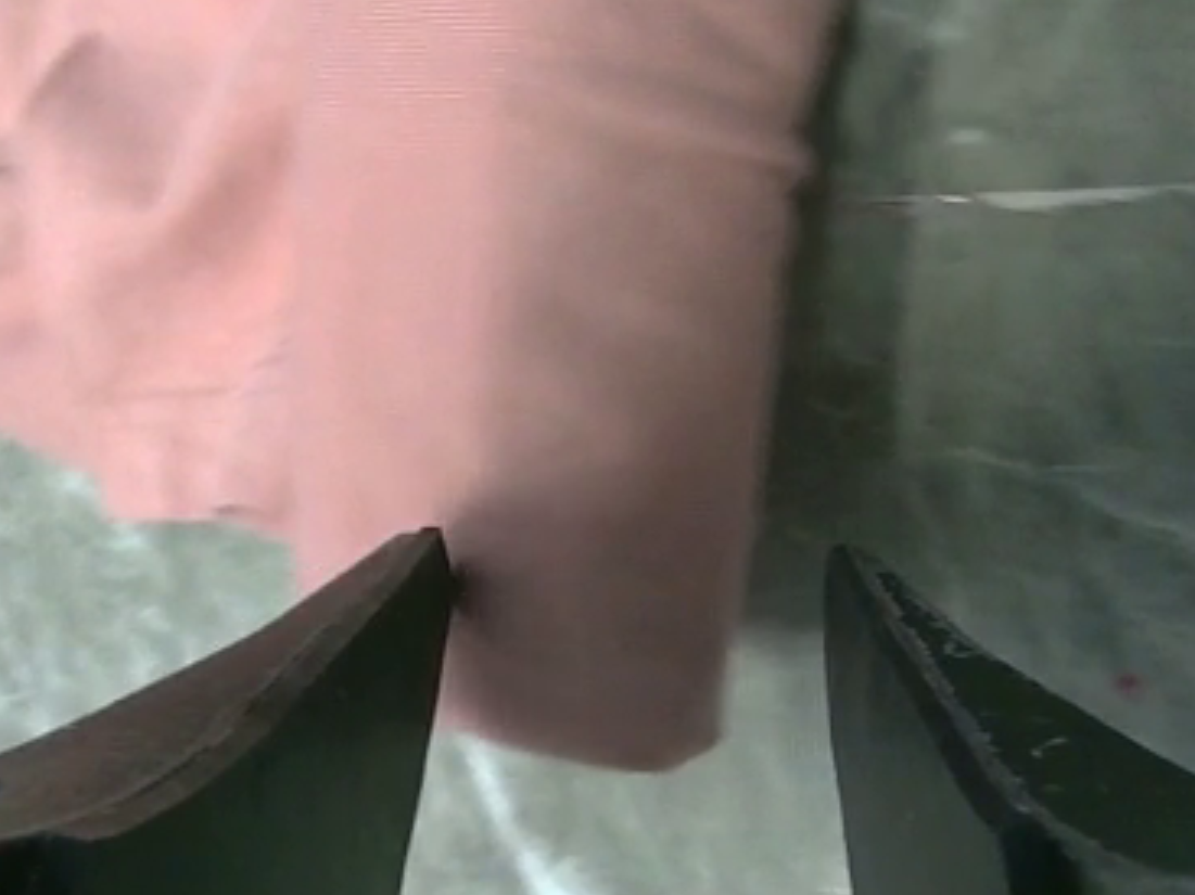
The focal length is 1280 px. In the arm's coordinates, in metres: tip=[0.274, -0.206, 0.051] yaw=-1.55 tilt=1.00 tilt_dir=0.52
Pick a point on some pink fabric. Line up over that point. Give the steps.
Pink fabric: at (337, 193)
Where the gripper would land: (696, 560)
Error right in the image ≈ -0.042 m
Error up in the image ≈ 0.046 m
Image right, in the arm's axes = (cos(yaw), sin(yaw)) = (cos(-1.55), sin(-1.55)) = (0.021, -1.000)
Image up, in the arm's axes = (-sin(yaw), cos(yaw)) = (1.000, 0.021)
Move = error right × image right + error up × image up = -0.042 × (0.021, -1.000) + 0.046 × (1.000, 0.021) = (0.045, 0.043) m
Goal = tip + move = (0.274, -0.206) + (0.045, 0.043) = (0.319, -0.163) m
Length of the move = √(0.045² + 0.043²) = 0.062 m
Lined up before moving (within 0.02 m)? 0.062 ≥ 0.02, so no
